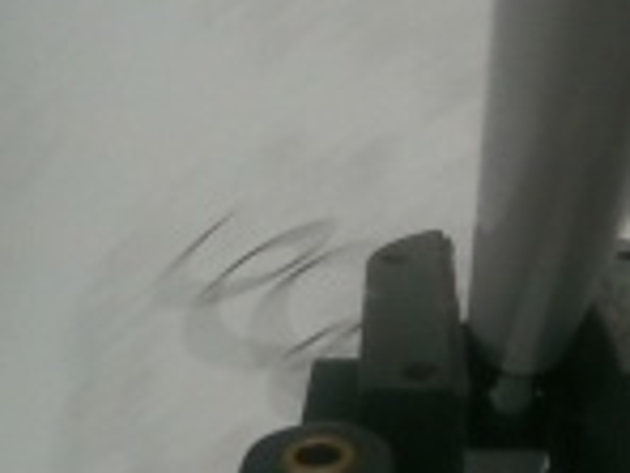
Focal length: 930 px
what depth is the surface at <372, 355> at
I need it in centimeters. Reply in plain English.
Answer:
The surface at <372, 355> sits 8.1 cm from the camera.
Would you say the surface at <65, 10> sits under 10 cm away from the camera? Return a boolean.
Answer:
false
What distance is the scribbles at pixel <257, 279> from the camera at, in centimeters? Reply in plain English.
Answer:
The camera's distance to the scribbles at pixel <257, 279> comes out to 16.1 cm.
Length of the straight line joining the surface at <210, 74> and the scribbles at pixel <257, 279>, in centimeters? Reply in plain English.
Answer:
The distance of the surface at <210, 74> from the scribbles at pixel <257, 279> is about 5.0 cm.
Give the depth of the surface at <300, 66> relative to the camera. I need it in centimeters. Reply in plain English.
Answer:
From where the picture was taken, the surface at <300, 66> is about 17.4 cm away.
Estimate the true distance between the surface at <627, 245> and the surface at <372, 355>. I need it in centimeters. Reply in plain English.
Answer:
The surface at <372, 355> lies at a distance from the surface at <627, 245> of about 5.0 cm.
